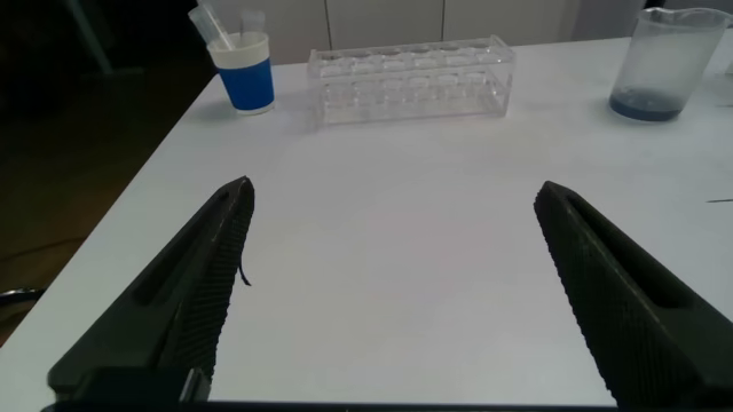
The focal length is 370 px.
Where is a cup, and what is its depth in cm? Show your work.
Location: (243, 63)
Edges: (237, 33), (244, 114)
Apparent span = √((244 − 237)² + (114 − 33)²) = 81 px
Physical span ≈ 10.8 cm
Depth = focal length × physical span / apparent span = 370 × 10.8 / 81 = 49.3 cm
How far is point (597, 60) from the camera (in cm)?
56.1
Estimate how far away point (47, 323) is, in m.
0.28
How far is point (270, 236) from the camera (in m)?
0.33
